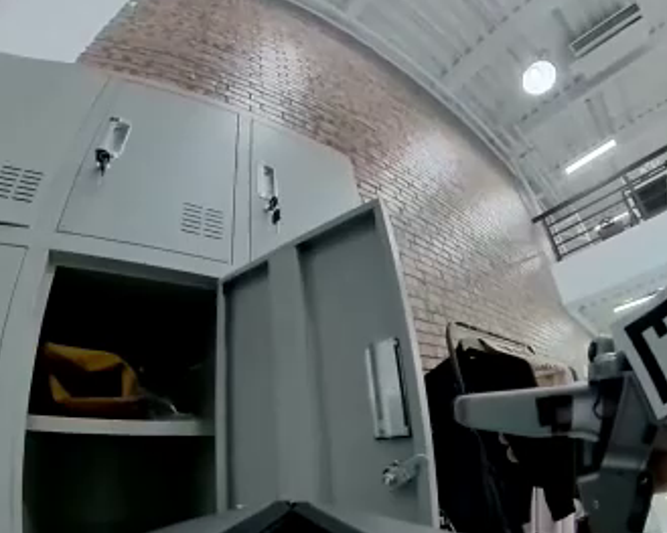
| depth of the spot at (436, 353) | 143.2cm. |
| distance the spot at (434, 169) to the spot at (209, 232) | 257.2cm. |
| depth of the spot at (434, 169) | 268.5cm. |
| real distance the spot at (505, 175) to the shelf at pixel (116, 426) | 593.2cm. |
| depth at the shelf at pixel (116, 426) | 25.8cm. |
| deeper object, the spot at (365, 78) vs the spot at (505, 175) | The spot at (505, 175). |
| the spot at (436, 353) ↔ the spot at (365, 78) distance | 269.4cm. |
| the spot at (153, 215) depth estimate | 42.8cm. |
